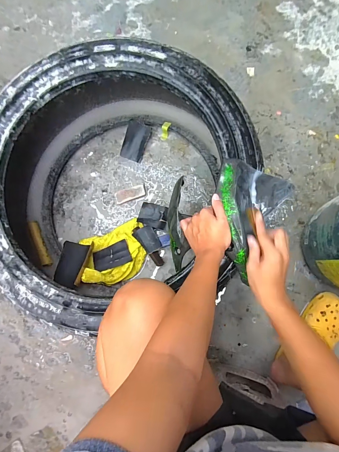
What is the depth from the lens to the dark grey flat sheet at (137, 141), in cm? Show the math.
Edges: (141, 121), (128, 159)
Real size across the line of sight ≈ 12.7 cm
Size in pixels = √((141 − 128)² + (159 − 121)²) = 40 px
Focal length ≈ 250 px
Depth = focal length × real size / size in pixels = 250 × 12.7 / 40 = 79.4 cm
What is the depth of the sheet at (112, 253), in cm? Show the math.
Edges: (93, 265), (129, 250)
Real size across the line of sight ≈ 11.5 cm
Size in pixels = √((129 − 93)² + (265 − 250)²) = 39 px
Depth = focal length × real size / size in pixels = 250 × 11.5 / 39 = 73.7 cm
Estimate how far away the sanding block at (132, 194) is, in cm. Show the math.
Edges: (115, 199), (145, 190)
Real size across the line of sight ≈ 9.8 cm
Size in pixels = √((145 − 115)² + (199 − 190)²) = 31 px
Depth = focal length × real size / size in pixels = 250 × 9.8 / 31 = 79.0 cm
